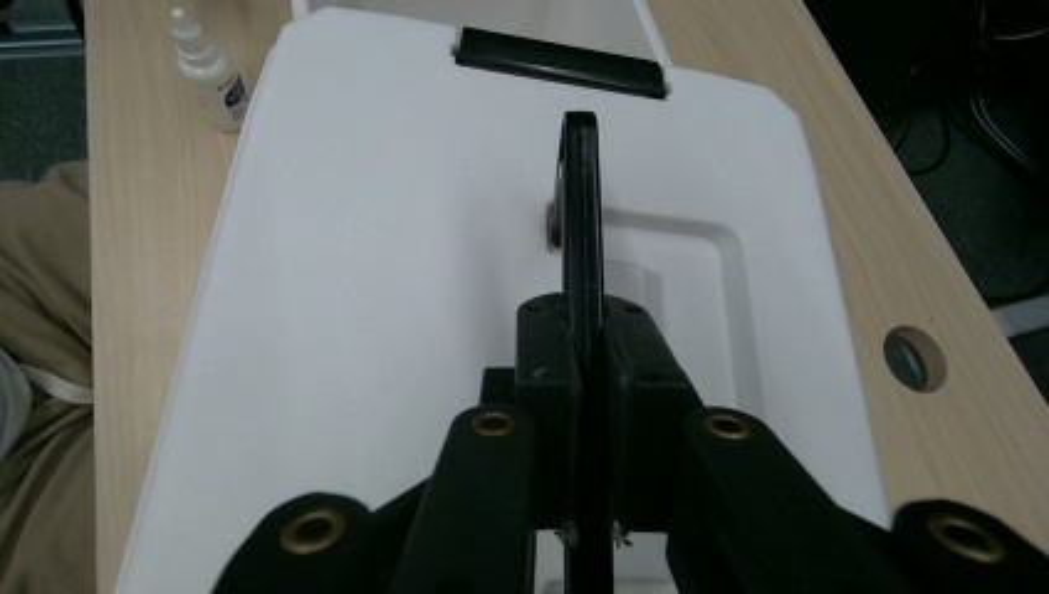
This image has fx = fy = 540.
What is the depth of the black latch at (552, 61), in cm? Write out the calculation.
True span ≈ 6.6 cm
Endpoints: (457, 44), (664, 81)
Span in the image = √((664 - 457)² + (81 - 44)²) = 210 px
Distance from the camera = focal length · true span / span in the image = 540 · 6.6 / 210 = 17.0 cm
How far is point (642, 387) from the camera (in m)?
0.07
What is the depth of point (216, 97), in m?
0.34
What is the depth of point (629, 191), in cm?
15.1
